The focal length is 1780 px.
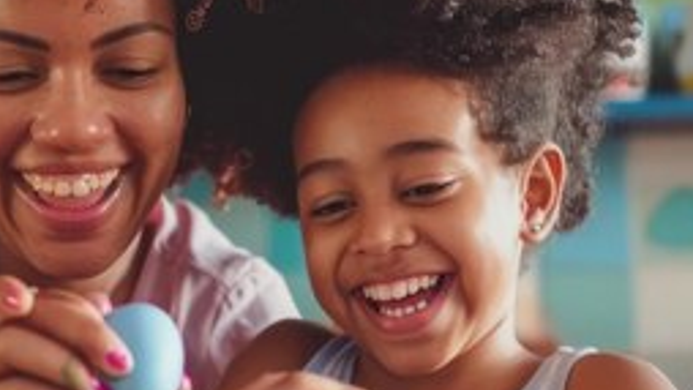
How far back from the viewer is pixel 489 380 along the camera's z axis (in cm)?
136

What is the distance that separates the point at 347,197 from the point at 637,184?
8.24 ft

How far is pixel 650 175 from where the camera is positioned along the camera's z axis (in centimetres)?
372

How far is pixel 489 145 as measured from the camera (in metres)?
1.33

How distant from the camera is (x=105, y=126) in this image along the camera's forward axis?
3.96ft

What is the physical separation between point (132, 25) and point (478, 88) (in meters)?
0.27

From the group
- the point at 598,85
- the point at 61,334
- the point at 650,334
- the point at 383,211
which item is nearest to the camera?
the point at 61,334

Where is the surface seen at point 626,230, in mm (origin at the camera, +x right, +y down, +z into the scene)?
(569, 72, 3722)

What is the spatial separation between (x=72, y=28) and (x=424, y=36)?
27cm

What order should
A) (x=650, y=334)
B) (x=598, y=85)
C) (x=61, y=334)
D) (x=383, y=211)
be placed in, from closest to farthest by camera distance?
(x=61, y=334) → (x=383, y=211) → (x=598, y=85) → (x=650, y=334)

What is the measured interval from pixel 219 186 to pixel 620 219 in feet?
7.53

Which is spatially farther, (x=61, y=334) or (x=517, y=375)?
(x=517, y=375)

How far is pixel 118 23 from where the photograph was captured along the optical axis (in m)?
1.22

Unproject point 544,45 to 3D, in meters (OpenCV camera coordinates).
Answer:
(0.15, -0.11, 1.39)

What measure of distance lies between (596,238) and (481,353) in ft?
7.85

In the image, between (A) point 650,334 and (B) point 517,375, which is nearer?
(B) point 517,375

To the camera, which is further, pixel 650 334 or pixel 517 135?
pixel 650 334

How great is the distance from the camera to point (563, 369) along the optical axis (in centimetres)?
133

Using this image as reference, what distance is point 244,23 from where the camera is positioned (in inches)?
52.8

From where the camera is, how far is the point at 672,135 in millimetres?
3726

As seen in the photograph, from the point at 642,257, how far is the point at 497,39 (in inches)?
95.7

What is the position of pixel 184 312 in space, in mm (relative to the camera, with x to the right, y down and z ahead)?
(-129, 93, 1411)

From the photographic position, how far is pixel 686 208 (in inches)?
146
